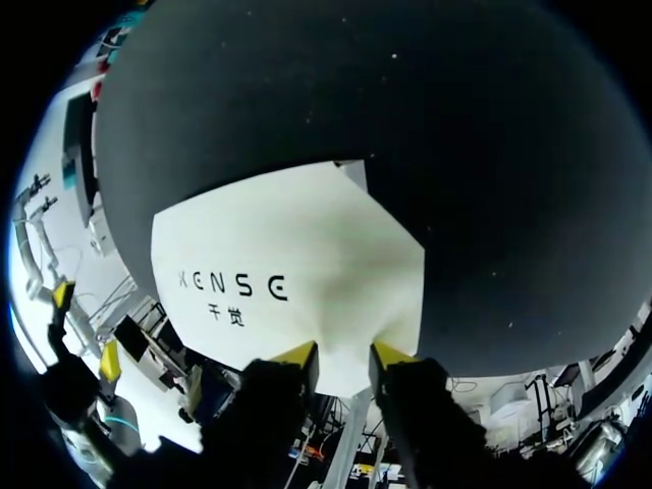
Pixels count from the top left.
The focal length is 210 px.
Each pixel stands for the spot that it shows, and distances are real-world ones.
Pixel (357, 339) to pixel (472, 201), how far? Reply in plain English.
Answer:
It's about 4.3 in.
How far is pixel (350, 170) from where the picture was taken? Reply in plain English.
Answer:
I'd say 4.3 in.
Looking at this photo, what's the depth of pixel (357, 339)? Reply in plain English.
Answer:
Maybe 4.7 in.
